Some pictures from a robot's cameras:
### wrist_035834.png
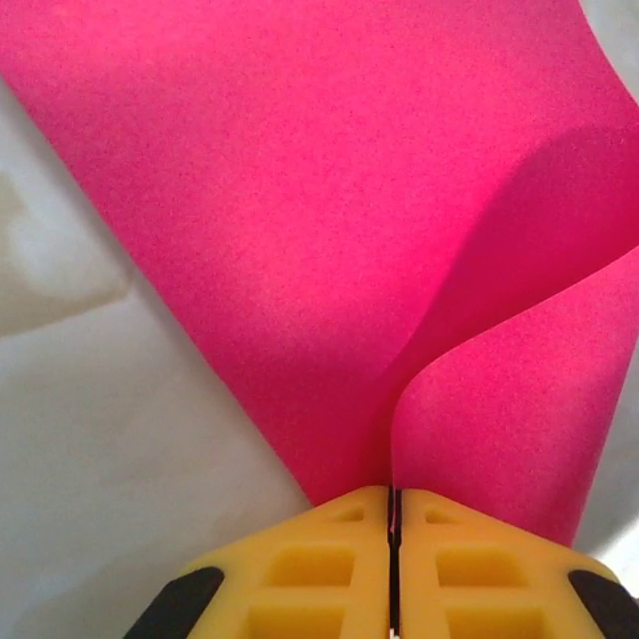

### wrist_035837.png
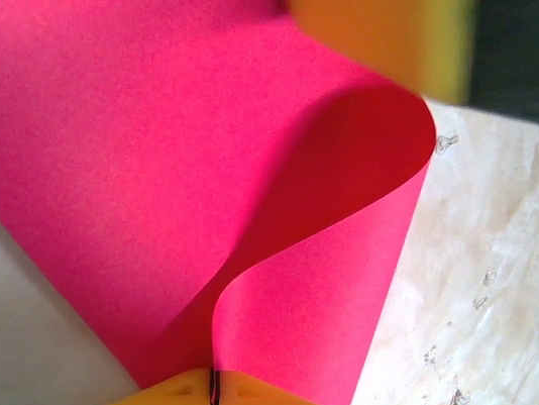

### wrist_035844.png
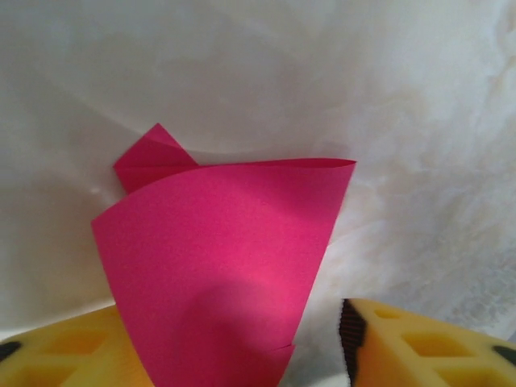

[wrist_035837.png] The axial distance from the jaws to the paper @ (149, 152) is 0.007m.
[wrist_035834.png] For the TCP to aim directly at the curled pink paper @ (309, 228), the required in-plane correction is 0.014m left and 0.049m up.
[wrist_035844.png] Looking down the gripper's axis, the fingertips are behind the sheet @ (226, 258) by 0.006m.
